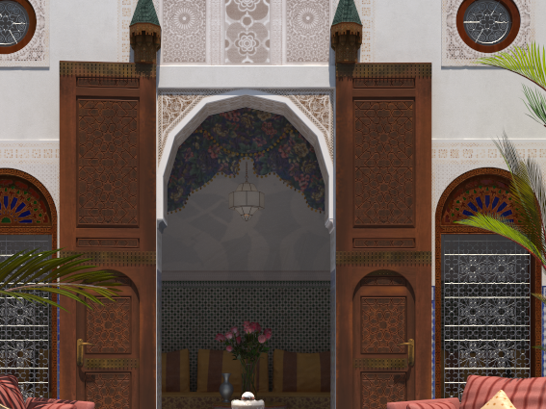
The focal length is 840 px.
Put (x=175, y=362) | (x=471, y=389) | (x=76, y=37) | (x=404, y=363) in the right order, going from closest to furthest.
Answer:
(x=471, y=389)
(x=404, y=363)
(x=76, y=37)
(x=175, y=362)

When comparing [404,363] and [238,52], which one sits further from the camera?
[238,52]

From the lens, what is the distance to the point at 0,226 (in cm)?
513

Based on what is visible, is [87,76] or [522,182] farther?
[87,76]

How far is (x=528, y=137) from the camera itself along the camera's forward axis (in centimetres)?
533

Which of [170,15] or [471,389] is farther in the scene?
[170,15]

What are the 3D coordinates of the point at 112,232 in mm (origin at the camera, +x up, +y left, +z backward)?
(-168, 961, -5059)

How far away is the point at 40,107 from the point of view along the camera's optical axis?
527cm

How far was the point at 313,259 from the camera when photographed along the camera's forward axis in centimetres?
748

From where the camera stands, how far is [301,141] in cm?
557

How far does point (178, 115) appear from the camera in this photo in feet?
17.3

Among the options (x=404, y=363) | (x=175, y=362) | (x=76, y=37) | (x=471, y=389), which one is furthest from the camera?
(x=175, y=362)

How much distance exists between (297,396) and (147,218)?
2.28 m

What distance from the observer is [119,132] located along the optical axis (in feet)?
17.0

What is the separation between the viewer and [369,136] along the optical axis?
5.23 m

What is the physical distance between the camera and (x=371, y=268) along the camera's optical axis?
509cm

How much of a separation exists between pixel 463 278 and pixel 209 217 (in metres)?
2.30

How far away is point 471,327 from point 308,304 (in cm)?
145

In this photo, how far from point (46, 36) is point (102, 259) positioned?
1.42 meters

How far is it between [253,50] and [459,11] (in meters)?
1.27

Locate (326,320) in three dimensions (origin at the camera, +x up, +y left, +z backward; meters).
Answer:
(-1.02, -0.48, -7.39)

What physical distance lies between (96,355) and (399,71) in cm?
249

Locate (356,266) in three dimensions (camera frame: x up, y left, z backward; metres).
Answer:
(-0.37, -0.50, -5.09)
